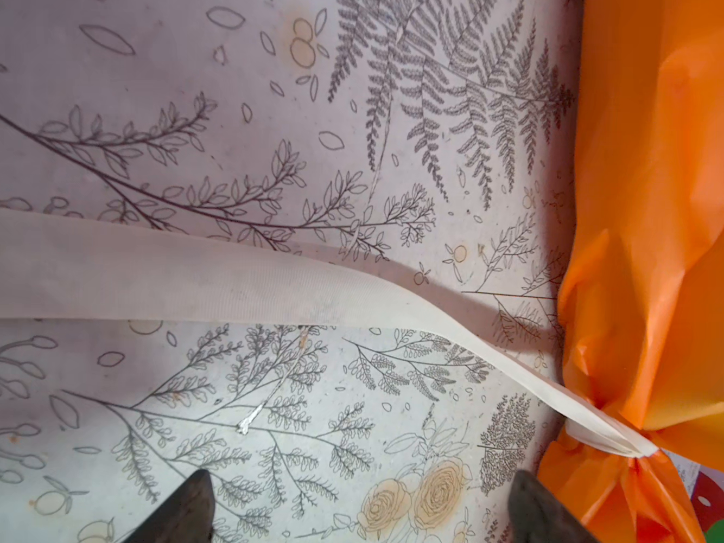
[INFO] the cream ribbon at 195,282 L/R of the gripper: left
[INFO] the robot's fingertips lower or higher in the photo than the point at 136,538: higher
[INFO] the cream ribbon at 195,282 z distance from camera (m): 0.11
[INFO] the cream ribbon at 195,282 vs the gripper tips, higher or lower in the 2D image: higher
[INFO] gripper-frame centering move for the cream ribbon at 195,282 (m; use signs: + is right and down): [-0.05, -0.04]
